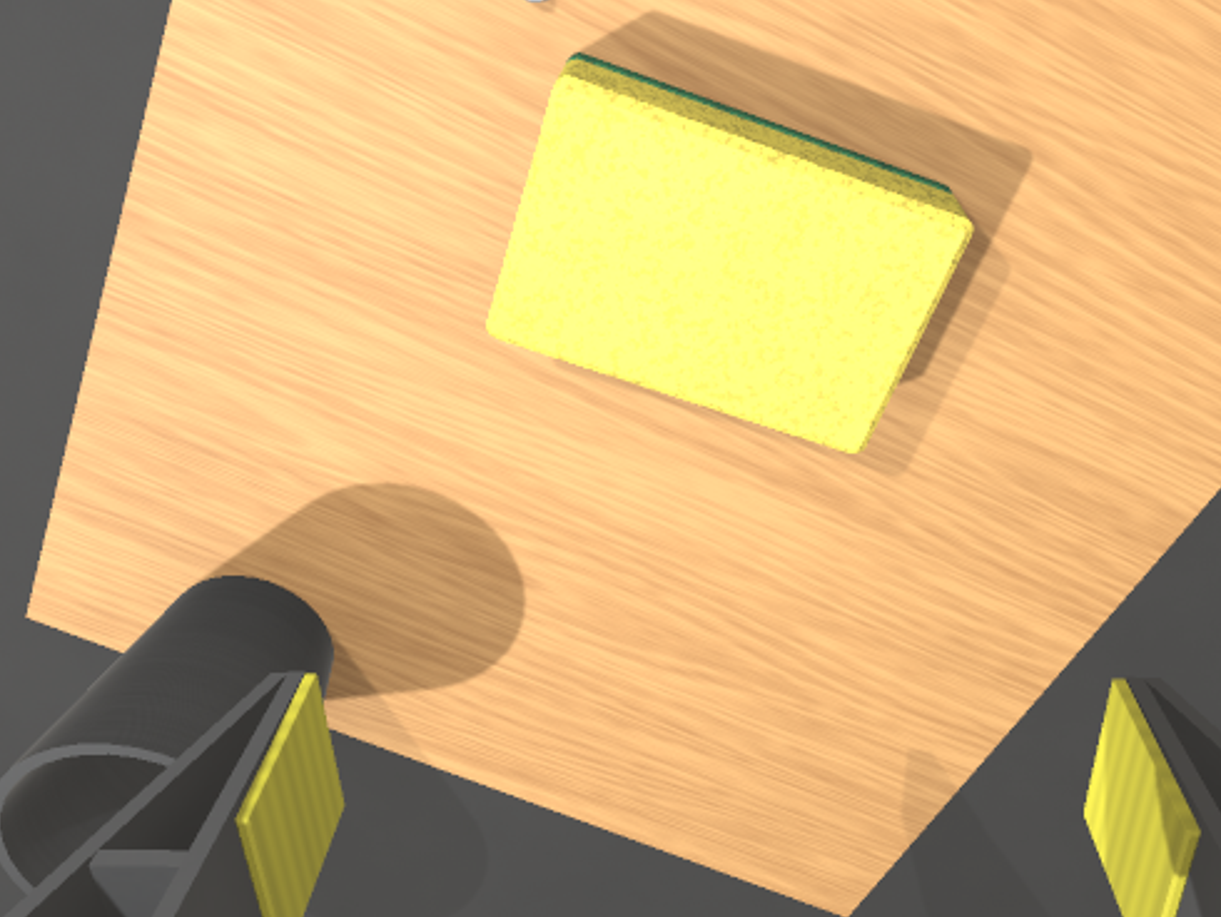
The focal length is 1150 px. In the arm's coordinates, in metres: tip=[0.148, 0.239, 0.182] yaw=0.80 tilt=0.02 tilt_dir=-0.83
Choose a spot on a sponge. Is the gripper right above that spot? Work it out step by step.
Sponge: at (723, 255)
Going straight down, the gripper lands at: (709, 255)
Error right in the picture ~ 0.003 m
Error up in the picture ~ 0.000 m
Picture right, in the arm's axes = (cos(yaw), sin(yaw)) = (cos(0.80), sin(0.80)) = (0.697, 0.717)
Picture up, in the arm's axes = (-sin(yaw), cos(yaw)) = (-0.717, 0.697)
Move = error right * picture right + error up * picture up = 0.003 * (0.697, 0.717) + 0.000 * (-0.717, 0.697) = (0.002, 0.002) m
Goal = tip + move = (0.148, 0.239) + (0.002, 0.002) = (0.150, 0.241) m
Length of the move = sqrt(0.002**2 + 0.002**2) = 0.003 m
Lined up (within 0.02 m)? 0.003 < 0.02, so yes
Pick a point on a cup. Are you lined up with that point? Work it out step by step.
Cup: at (148, 716)
Going straight down, the gripper lands at: (709, 255)
Error right in the picture ~ -0.123 m
Error up in the picture ~ -0.090 m
Picture right, in the arm's axes = (cos(yaw), sin(yaw)) = (cos(0.80), sin(0.80)) = (0.697, 0.717)
Picture up, in the arm's axes = (-sin(yaw), cos(yaw)) = (-0.717, 0.697)
Move = error right * picture right + error up * picture up = -0.123 * (0.697, 0.717) + (-0.090) * (-0.717, 0.697) = (-0.021, -0.151) m
Goal = tip + move = (0.148, 0.239) + (-0.021, -0.151) = (0.127, 0.088) m
Length of the move = sqrt((-0.021)**2 + (-0.151)**2) = 0.152 m
Lined up (within 0.02 m)? 0.152 >= 0.02, so no
